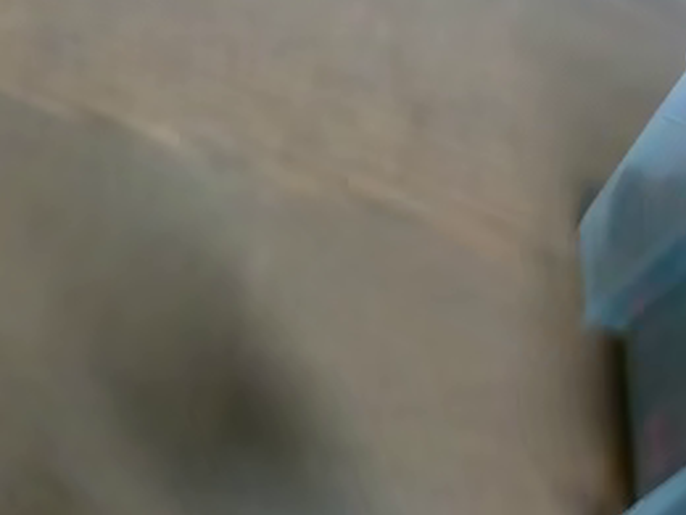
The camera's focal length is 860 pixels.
From the point at (386, 513), how far is the container at pixel (655, 257), in centimetres? Number only.

14.7

Who's farther from the camera here, the container at pixel (655, 257) or the point at (186, 463)?

container at pixel (655, 257)

What's nearer the camera in this picture, the point at (589, 167) or the point at (217, 479)?

point at (217, 479)

Which of the point at (40, 117) and the point at (386, 513) is at the greater distance from the camera?

point at (40, 117)

